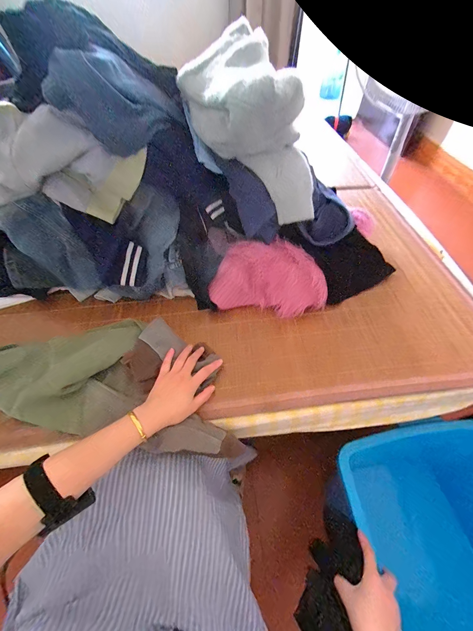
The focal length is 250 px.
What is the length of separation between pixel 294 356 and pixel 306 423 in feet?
0.435

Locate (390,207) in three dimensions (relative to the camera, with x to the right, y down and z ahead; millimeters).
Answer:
(511, -358, 837)

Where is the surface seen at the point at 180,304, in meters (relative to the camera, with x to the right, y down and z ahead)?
(-0.139, -0.028, 0.626)

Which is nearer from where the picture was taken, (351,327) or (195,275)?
(351,327)

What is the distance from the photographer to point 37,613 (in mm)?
349

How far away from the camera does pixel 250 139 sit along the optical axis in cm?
49.9

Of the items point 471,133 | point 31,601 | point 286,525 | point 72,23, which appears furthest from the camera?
point 471,133

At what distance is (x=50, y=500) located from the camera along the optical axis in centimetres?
32.1

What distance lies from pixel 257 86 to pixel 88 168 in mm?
338

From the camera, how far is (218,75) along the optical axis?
0.471 metres

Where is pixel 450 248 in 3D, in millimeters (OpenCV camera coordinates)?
(1474, -463, 1743)

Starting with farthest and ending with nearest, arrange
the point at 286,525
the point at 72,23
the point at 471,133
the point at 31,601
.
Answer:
the point at 471,133, the point at 286,525, the point at 72,23, the point at 31,601

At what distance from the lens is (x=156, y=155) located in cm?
54.0

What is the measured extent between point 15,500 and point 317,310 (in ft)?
1.928

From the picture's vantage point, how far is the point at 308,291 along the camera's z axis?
0.561m

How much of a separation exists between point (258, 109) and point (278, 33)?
85.22 inches

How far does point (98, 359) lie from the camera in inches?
19.72

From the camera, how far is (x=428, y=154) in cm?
179.3

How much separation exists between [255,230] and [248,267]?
0.090 meters

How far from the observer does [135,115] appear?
1.593 ft

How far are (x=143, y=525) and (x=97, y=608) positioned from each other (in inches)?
3.77

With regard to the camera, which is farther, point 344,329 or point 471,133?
point 471,133
